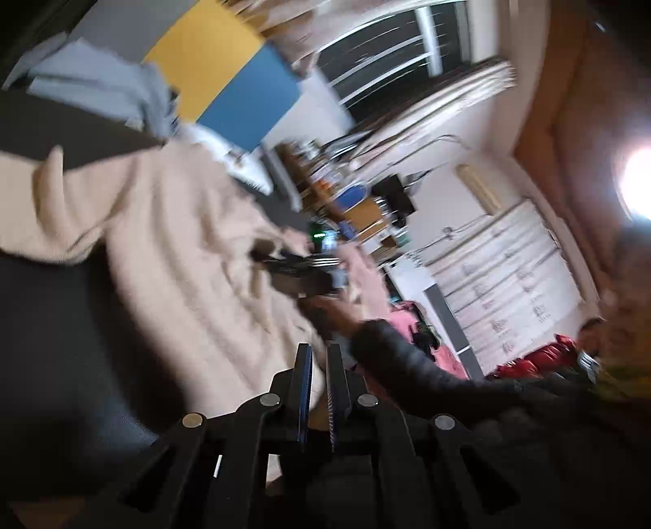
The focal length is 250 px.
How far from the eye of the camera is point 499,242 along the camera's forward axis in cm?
273.4

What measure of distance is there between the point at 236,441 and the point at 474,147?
385.7 centimetres

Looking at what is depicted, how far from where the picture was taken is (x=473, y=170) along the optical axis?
2.860 m

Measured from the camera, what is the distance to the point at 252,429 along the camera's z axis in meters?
0.067

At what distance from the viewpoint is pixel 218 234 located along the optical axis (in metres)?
0.428

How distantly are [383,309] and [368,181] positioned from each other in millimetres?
1733

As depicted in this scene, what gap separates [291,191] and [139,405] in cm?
106.8

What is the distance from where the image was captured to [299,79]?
3.133 ft

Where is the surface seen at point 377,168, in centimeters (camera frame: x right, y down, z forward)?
(48.8, -99.6, 199.9)

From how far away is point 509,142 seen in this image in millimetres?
2213

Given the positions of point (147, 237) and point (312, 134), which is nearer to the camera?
point (147, 237)

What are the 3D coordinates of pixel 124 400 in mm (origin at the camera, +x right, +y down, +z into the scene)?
(-190, 114, 163)

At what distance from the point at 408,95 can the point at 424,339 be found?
196.4cm

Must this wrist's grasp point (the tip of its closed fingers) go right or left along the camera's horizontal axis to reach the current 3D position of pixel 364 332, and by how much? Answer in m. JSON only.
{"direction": "right", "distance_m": 0.084}

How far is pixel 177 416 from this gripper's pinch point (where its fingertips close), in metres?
0.200

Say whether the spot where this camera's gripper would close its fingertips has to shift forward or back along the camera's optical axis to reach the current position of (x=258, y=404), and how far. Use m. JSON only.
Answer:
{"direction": "back", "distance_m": 0.051}

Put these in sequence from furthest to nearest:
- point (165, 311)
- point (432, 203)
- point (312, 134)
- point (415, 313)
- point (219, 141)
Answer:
1. point (432, 203)
2. point (415, 313)
3. point (312, 134)
4. point (219, 141)
5. point (165, 311)

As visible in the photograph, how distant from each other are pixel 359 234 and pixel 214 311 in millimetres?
2381

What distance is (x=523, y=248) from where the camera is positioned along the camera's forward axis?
2.563 metres

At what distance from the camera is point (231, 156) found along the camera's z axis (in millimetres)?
871

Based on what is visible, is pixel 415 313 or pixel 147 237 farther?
pixel 415 313

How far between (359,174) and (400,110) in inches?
26.72

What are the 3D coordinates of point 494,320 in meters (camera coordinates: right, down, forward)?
(2.325, 0.517, 2.745)

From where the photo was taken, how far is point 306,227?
92.4cm

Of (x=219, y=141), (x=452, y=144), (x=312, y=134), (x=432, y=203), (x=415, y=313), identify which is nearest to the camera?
(x=219, y=141)

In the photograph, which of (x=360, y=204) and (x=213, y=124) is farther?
(x=360, y=204)

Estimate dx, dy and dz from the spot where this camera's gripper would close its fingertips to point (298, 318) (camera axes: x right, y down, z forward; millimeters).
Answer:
(-45, 35, 339)
